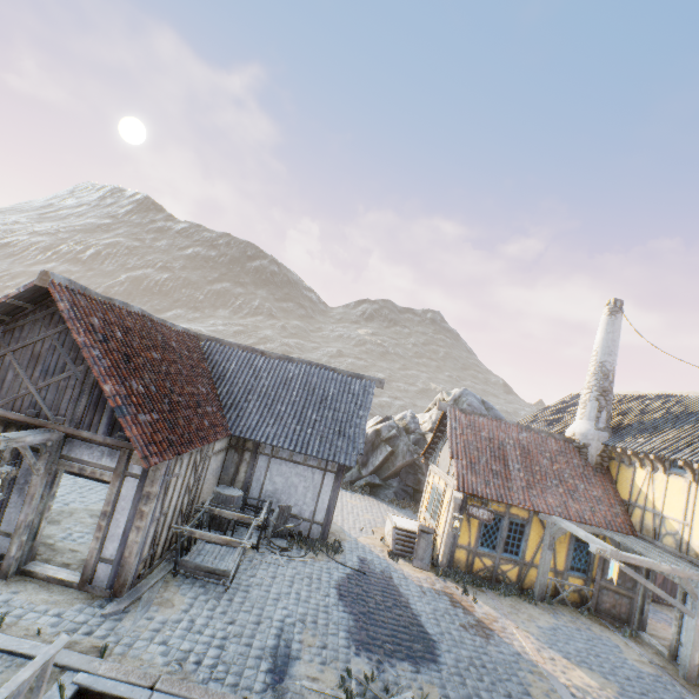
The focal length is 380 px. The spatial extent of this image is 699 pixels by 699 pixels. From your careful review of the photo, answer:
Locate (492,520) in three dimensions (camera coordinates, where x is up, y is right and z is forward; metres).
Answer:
(-5.90, 4.90, 12.85)

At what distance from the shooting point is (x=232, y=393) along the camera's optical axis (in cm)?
1357

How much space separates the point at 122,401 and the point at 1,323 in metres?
3.31

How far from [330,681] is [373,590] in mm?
4010

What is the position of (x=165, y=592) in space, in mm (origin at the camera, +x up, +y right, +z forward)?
(-5380, -4057, 8205)

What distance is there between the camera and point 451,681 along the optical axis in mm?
7751

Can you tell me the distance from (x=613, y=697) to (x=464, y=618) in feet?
11.4

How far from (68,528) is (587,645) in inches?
579

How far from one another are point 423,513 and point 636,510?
7849 mm

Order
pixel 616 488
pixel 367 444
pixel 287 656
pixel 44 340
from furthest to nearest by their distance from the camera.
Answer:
pixel 367 444 > pixel 616 488 > pixel 44 340 > pixel 287 656

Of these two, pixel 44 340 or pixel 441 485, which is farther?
pixel 441 485

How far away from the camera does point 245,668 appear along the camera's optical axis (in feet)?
21.9

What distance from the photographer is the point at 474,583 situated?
12840mm

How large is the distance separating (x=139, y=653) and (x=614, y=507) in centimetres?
1533

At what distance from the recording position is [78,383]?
7793 mm

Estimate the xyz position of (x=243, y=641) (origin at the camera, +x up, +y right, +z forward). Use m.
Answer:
(-5.78, -2.10, 7.33)

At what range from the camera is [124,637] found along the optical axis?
21.9 ft

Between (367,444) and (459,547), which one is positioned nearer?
(459,547)

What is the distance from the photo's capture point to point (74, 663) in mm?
5841

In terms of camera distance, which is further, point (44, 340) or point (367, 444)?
point (367, 444)

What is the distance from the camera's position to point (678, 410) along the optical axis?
1489 centimetres

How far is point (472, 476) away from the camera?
13.7 m

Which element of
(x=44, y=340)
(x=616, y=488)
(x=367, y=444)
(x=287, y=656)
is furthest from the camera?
(x=367, y=444)
